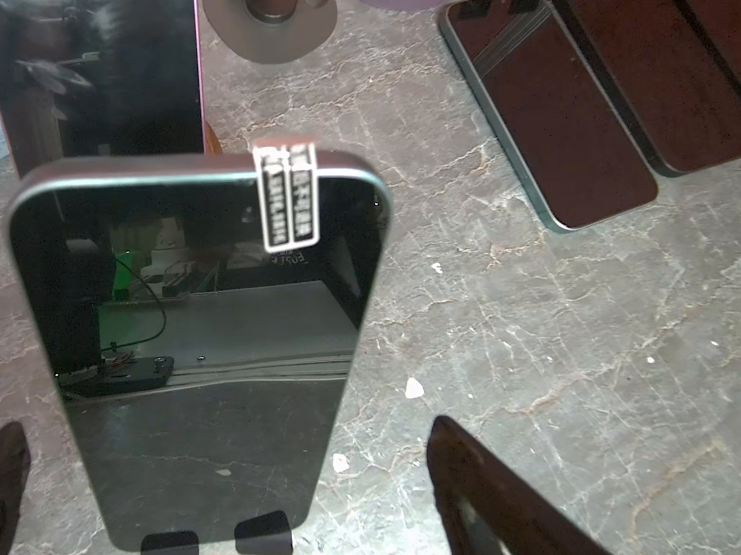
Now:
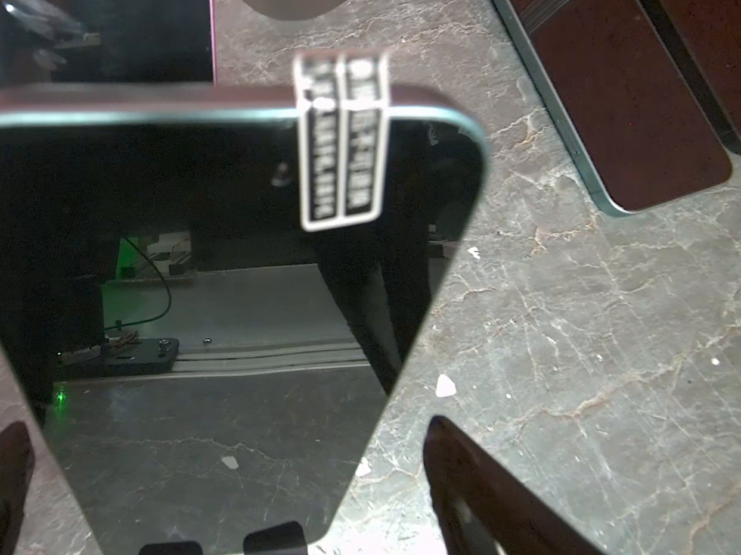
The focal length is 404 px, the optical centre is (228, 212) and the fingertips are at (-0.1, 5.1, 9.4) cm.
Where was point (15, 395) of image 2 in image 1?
[26, 407]
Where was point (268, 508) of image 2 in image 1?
[259, 508]
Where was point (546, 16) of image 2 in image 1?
[495, 58]
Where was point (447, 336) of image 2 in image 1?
[414, 343]
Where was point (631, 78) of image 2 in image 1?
[570, 111]
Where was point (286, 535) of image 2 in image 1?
[272, 523]
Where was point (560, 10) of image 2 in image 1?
[507, 52]
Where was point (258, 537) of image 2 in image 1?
[247, 525]
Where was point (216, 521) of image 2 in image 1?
[210, 521]
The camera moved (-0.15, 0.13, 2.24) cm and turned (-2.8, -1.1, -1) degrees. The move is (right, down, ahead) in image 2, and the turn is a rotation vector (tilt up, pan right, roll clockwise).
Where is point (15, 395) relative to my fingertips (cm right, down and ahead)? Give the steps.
In image 1: (26, 407)
Lens distortion: small
With the camera's turn undone = (26, 407) rotated by (2.8, 1.1, 1) degrees = (37, 378)
Shift in x = 37 - 15 = 22 px
Pixels from centre = 37 - 228 = -191 px
Depth = (focal length * move right - pixels from centre * move ahead) / shift = (404 * (-0.15) - (-191) * 2.24) / 22 = (-60.6 - (-427.84)) / 22 = 367.24 / 22 = 16.7 cm
Right of the camera ~ -8.8 cm
Down from the camera ~ 7.1 cm
From the fingertips = (right, down, depth) - fingertips = (-8.8, 7.1, 16.7) - (-0.1, 5.1, 9.4) = (-8.7, 2.0, 7.3) cm
Between the fingers? no
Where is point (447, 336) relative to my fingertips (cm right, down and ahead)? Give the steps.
In image 1: (414, 343)
Lens distortion: small
With the camera's turn undone = (414, 343) rotated by (2.8, 1.1, 1) degrees = (419, 326)
Shift in x = 419 - 447 = -28 px
Pixels from centre = 419 - 228 = 191 px
Depth = (focal length * move right - pixels from centre * move ahead) / shift = (404 * (-0.15) - 191 * 2.24) / (-28) = (-60.6 - 427.84) / (-28) = -488.44 / (-28) = 17.4 cm
Right of the camera ~ 9.4 cm
Down from the camera ~ 5.1 cm
From the fingertips = (right, down, depth) - fingertips = (9.4, 5.1, 17.4) - (-0.1, 5.1, 9.4) = (9.5, 0.0, 8.0) cm
Between the fingers? no
